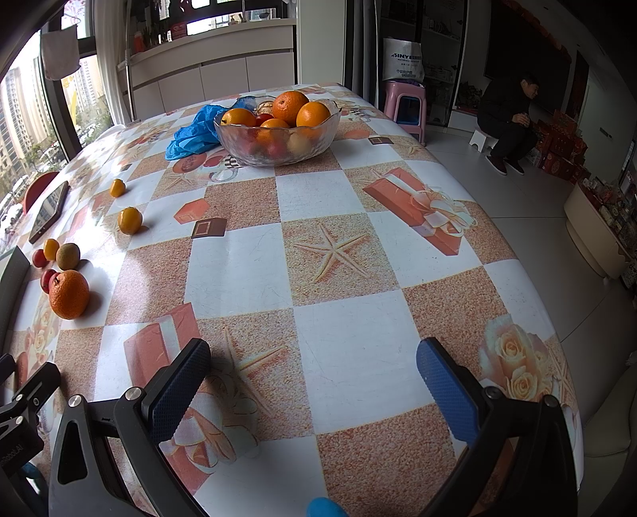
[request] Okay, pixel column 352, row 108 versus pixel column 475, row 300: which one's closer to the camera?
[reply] pixel column 475, row 300
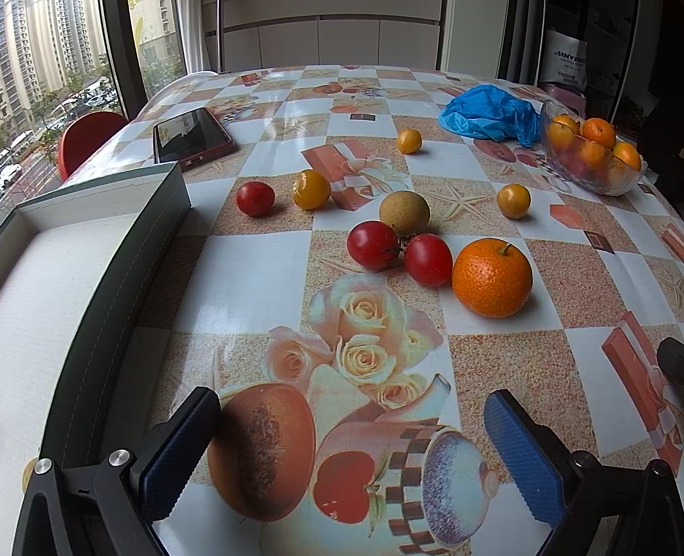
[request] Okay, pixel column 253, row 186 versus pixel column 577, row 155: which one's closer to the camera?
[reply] pixel column 253, row 186
